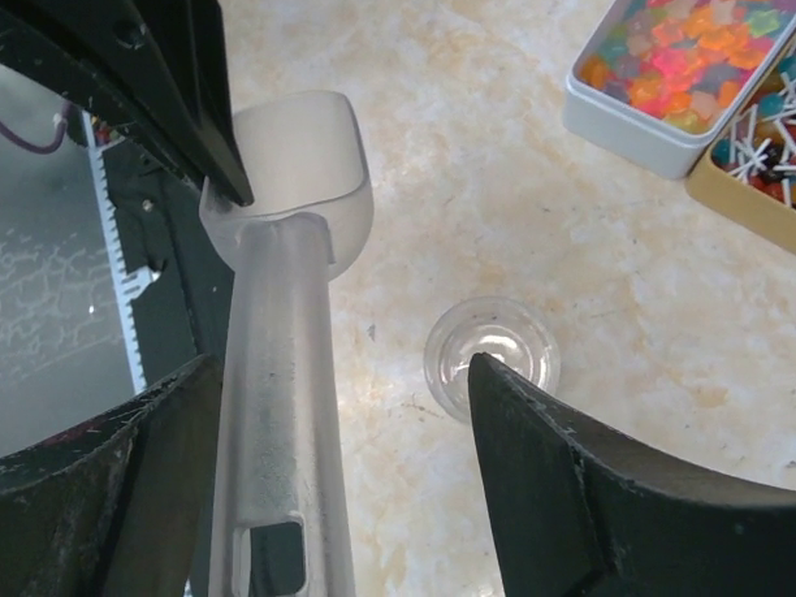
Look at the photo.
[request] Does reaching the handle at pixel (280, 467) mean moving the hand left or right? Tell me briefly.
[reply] The handle at pixel (280, 467) lies to the gripper's left.
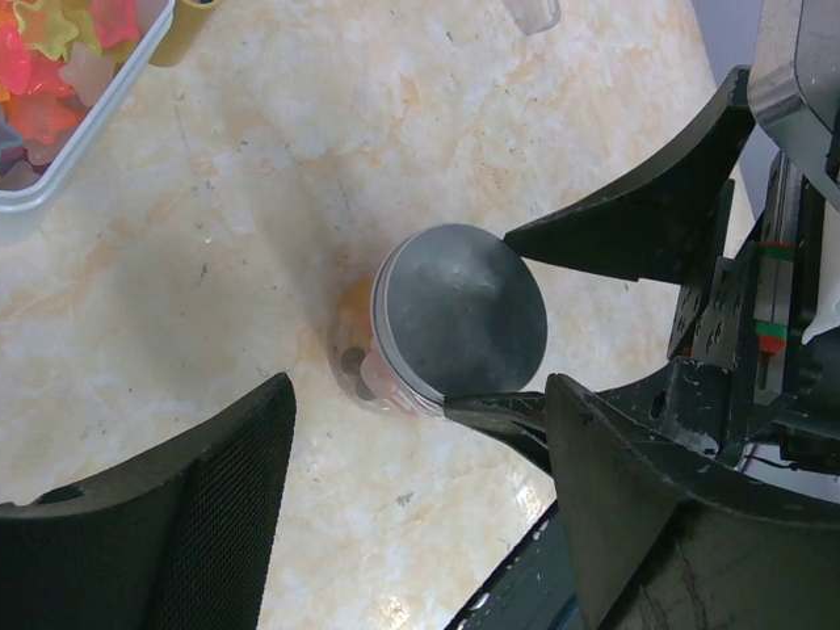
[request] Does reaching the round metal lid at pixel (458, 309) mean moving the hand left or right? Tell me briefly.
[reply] The round metal lid at pixel (458, 309) lies to the gripper's right.
